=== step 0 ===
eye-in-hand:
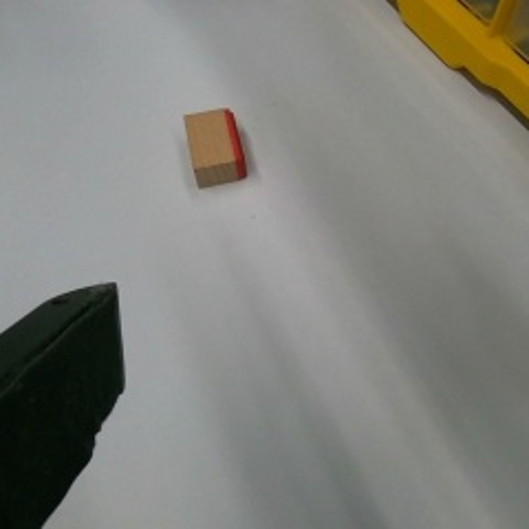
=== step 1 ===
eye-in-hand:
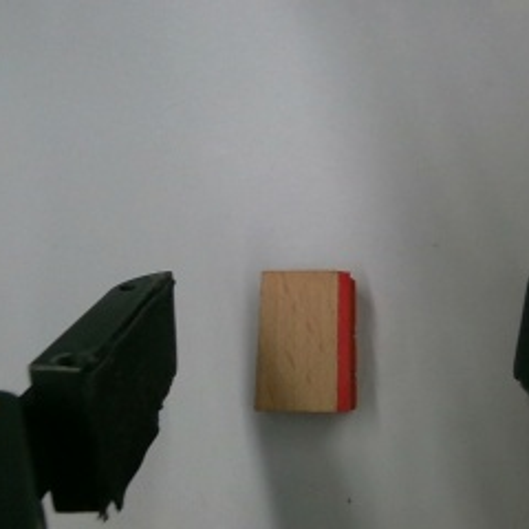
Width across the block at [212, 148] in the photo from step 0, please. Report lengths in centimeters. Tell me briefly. Maybe 2.4 centimeters.
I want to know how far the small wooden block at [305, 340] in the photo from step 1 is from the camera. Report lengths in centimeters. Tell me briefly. Estimated at 12.0 centimeters.
